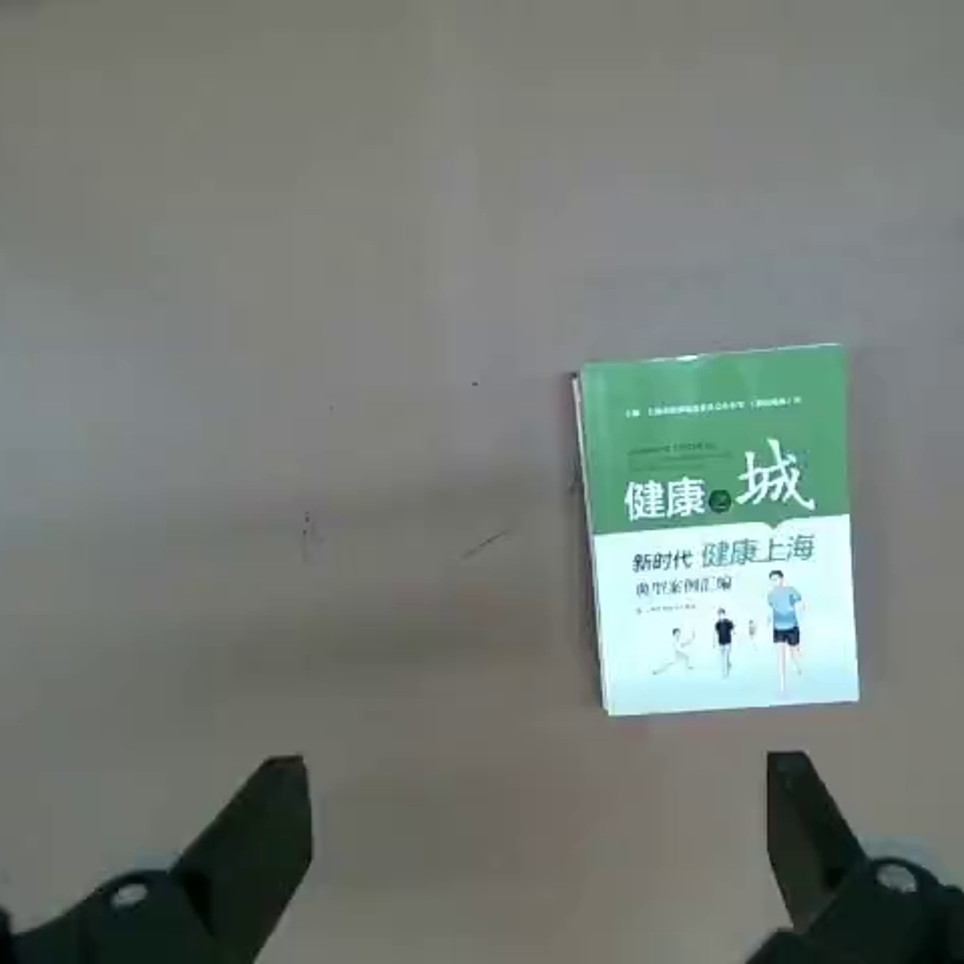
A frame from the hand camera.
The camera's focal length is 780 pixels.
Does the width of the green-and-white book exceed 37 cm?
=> no
